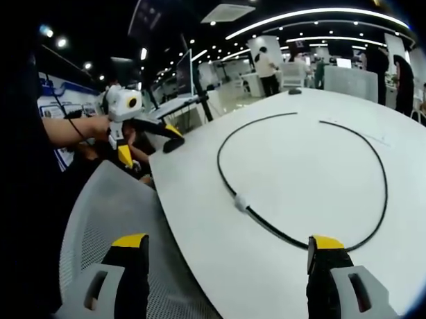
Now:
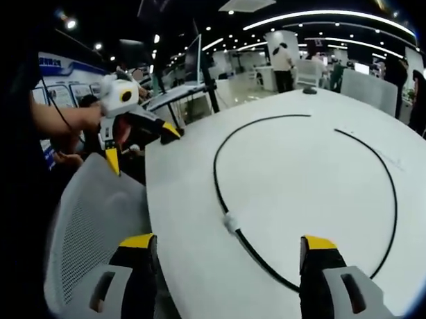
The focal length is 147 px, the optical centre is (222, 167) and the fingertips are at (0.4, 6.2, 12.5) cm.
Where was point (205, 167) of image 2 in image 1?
[209, 166]
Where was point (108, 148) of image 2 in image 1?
[120, 145]
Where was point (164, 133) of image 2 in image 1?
[168, 135]
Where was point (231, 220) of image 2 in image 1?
[240, 199]
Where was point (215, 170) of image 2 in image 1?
[219, 166]
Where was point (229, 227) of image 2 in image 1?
[240, 206]
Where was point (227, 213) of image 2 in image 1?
[236, 195]
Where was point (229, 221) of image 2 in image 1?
[239, 201]
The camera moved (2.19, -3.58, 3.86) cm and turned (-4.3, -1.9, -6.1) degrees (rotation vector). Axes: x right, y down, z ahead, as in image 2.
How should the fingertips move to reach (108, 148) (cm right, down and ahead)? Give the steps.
In image 1: (120, 145)
Lens distortion: too large to triangulate
Depth by eye ≈ 19.0 cm
Right of the camera ≈ -19.2 cm
Down from the camera ≈ -3.2 cm
From the fingertips = (right, down, depth) - fingertips = (-19.2, -3.2, 19.0) - (0.4, 6.2, 12.5) = (-19.6, -9.4, 6.5) cm
Between the fingers? no
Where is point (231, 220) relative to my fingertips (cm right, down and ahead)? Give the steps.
In image 1: (240, 199)
Lens distortion: small
Corrected for the turn = (240, 199) rotated by (4.3, 1.9, 6.1) degrees = (242, 190)
Shift in y = 190 - 220 = -30 px
Pixels from centre = 190 - 167 = 23 px
Depth = (focal length * move down - pixels from centre * move ahead) / shift = (147 * (-3.58) - 23 * 3.86) / (-30) = (-526.26 - 88.78) / (-30) = -615.04 / (-30) = 20.5 cm
Right of the camera ≈ 1.2 cm
Down from the camera ≈ 7.7 cm
From the fingertips = (right, down, depth) - fingertips = (1.2, 7.7, 20.5) - (0.4, 6.2, 12.5) = (0.8, 1.5, 8.0) cm
Between the fingers? no
